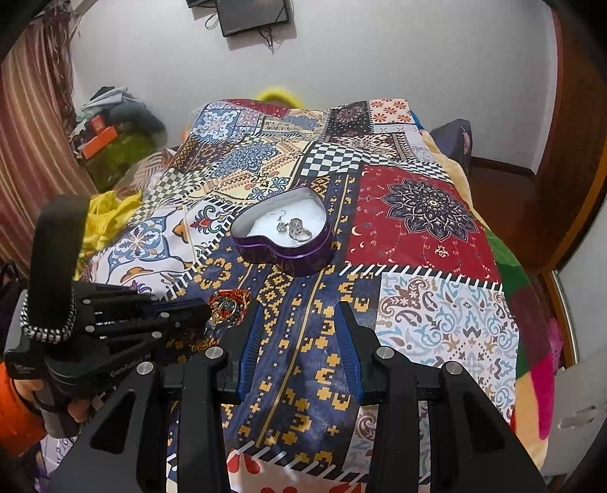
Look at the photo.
Please tell me whether point (195, 368) or point (489, 233) is farther from the camera. -> point (489, 233)
Estimate how far from the lens point (217, 301) is. In centimeters, please. No need to be exact. -> 20 cm
What's the depth of point (316, 156) in this frame? In centimeters, please. No need to be exact. -> 35 cm
Could you estimate how far point (475, 321) is from the camera? In centimeters, please. No need to be exact. -> 13 cm
How far into the scene is point (141, 99), counting from the camera? In centimeters, please. No need to be exact. -> 121 cm
